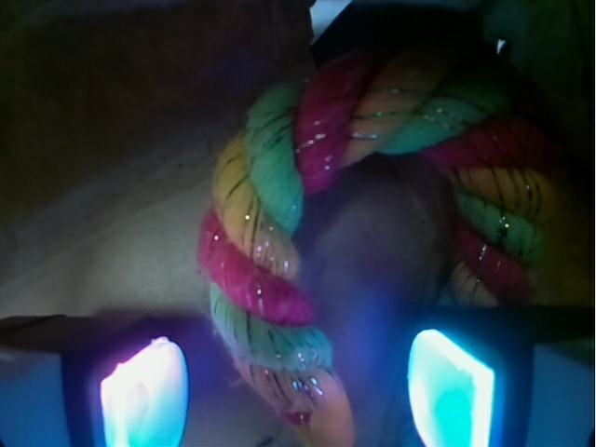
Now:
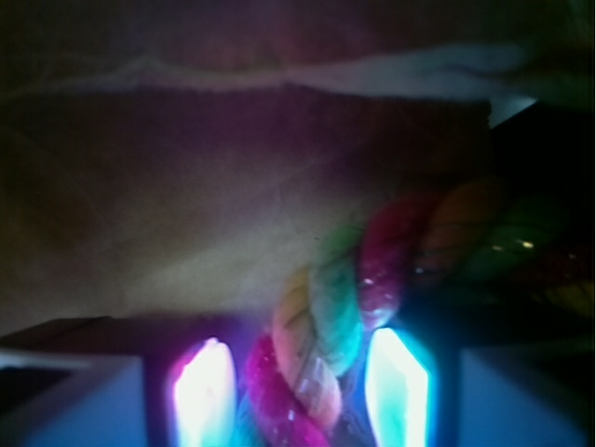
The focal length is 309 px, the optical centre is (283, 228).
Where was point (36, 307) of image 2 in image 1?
out of view
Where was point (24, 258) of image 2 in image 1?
out of view
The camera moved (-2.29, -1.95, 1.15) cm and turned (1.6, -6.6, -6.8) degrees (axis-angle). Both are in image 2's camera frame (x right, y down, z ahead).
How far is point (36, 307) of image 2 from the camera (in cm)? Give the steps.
Same point in image 1: out of view, so can't triangulate
Depth by eye ~ 6.8 cm
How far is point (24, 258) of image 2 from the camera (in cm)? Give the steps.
Same point in image 1: out of view, so can't triangulate
Depth by eye ~ 6.8 cm
